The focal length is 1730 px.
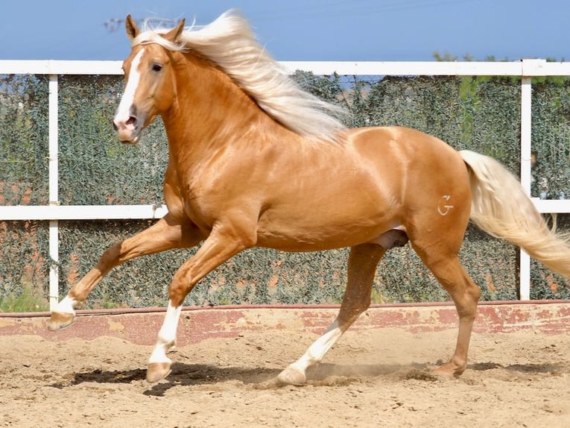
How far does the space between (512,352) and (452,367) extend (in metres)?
1.79

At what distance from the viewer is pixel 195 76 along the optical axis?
1017 cm

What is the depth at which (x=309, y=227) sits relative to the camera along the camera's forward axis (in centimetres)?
1045

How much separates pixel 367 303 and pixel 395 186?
1.11m

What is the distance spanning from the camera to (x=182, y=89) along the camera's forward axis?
10078 mm

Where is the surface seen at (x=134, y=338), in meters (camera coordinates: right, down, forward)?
(-1.14, 0.94, 13.09)

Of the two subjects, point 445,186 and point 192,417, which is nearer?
point 192,417

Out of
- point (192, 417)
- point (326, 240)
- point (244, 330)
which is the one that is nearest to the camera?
point (192, 417)

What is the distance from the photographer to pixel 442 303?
1424cm

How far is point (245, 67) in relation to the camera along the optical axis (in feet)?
34.7

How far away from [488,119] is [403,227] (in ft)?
14.5

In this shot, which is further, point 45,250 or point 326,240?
point 45,250

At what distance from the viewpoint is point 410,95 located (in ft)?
50.1

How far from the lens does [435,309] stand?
1397 cm

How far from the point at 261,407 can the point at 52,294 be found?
6054 millimetres

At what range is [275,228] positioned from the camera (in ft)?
33.9

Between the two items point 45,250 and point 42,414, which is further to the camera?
point 45,250

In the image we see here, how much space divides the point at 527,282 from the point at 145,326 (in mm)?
3901

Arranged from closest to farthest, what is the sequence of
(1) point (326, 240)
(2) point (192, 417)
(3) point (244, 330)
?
(2) point (192, 417) < (1) point (326, 240) < (3) point (244, 330)

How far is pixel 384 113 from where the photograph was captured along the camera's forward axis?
15219 millimetres

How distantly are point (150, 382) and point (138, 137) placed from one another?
52.3 inches

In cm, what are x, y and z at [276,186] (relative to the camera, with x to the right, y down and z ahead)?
(-5, -16, 1020)

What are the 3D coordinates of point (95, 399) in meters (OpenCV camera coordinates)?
(-0.99, 0.96, 9.02)
